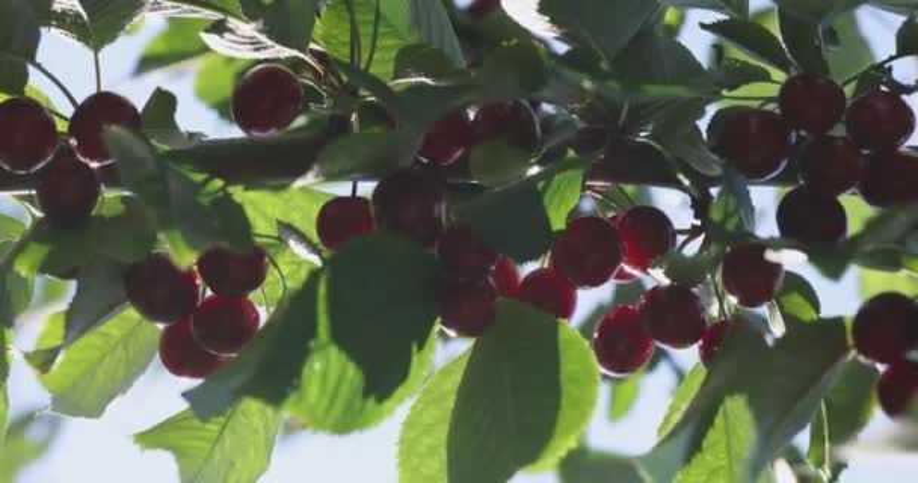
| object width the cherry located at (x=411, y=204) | 2 cm |
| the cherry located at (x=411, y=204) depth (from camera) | 67 cm |
